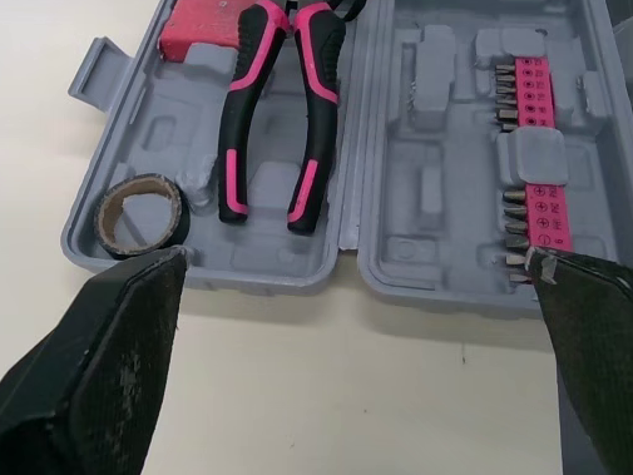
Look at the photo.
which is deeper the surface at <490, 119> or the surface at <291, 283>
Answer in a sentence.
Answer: Of the surface at <490, 119> and the surface at <291, 283>, the one with the larger depth is the surface at <490, 119>.
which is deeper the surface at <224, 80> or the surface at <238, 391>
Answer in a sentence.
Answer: Of the surface at <224, 80> and the surface at <238, 391>, the one with the larger depth is the surface at <224, 80>.
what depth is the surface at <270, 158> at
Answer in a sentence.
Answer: From where the picture was taken, the surface at <270, 158> is about 23.6 centimetres away.
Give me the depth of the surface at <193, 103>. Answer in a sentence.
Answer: The picture puts the surface at <193, 103> at a depth of 25.5 centimetres.
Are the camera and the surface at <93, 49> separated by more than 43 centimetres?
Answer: no
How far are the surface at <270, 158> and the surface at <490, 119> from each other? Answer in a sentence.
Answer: The Euclidean distance from the surface at <270, 158> to the surface at <490, 119> measures 10.9 centimetres.
